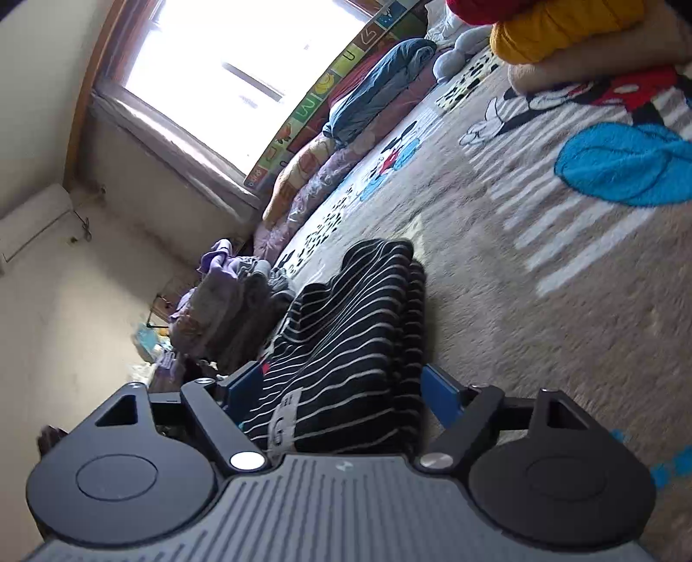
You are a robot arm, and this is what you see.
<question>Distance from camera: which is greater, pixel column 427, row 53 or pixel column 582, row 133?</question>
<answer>pixel column 427, row 53</answer>
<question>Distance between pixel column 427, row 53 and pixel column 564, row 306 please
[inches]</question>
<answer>46.2 inches</answer>
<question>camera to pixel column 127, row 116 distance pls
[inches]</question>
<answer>60.4 inches</answer>
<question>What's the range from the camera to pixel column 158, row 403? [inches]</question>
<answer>3.0 inches</answer>
